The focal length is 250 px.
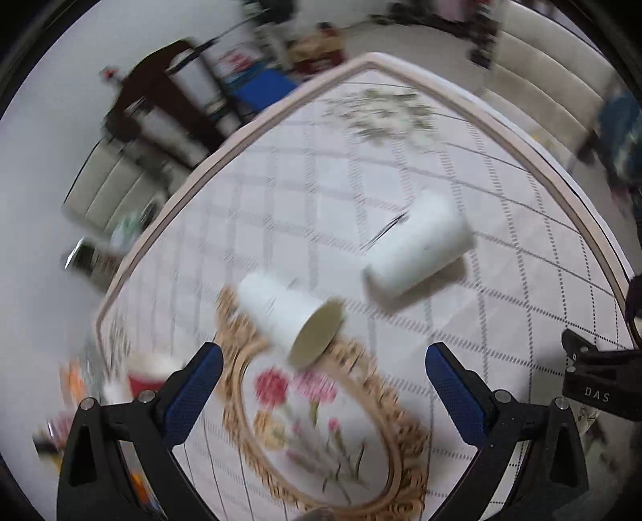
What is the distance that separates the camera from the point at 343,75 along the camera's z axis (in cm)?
33.7

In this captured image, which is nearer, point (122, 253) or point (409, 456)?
point (409, 456)

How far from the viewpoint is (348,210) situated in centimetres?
27.4

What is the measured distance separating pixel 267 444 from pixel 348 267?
23.5cm

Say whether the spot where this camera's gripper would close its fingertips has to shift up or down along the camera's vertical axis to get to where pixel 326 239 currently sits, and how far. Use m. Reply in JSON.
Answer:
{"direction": "up", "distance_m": 0.070}

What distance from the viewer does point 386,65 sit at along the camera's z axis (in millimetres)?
315

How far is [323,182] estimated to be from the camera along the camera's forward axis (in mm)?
293

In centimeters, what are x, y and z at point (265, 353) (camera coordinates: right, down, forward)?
(-6.5, 9.5, 26.6)

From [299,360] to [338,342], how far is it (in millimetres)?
48

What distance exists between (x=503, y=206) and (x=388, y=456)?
0.301m

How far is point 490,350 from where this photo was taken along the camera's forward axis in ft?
0.635

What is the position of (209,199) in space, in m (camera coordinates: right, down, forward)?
(-0.182, -0.115, 0.353)

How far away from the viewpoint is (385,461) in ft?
0.646

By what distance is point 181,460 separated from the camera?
27.0cm

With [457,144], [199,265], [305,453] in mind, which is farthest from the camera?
[199,265]

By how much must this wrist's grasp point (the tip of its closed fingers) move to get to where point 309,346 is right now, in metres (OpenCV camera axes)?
(-0.012, 0.037, 0.095)

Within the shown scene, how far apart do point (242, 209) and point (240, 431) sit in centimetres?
30.0

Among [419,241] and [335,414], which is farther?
[335,414]

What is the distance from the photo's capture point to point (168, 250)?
36.1cm

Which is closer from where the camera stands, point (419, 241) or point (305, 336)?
point (419, 241)

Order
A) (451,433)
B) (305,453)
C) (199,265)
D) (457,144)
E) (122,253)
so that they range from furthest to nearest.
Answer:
(122,253)
(199,265)
(457,144)
(305,453)
(451,433)

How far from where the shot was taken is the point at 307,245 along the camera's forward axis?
0.280m

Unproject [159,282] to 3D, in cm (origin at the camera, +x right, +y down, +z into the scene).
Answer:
(-27.7, 2.0, 35.3)

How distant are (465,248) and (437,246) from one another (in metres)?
0.028

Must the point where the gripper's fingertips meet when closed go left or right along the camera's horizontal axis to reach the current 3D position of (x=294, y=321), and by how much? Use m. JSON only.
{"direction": "left", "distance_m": 0.022}

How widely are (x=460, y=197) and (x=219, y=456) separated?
0.459 m

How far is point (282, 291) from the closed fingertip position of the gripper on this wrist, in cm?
9.1
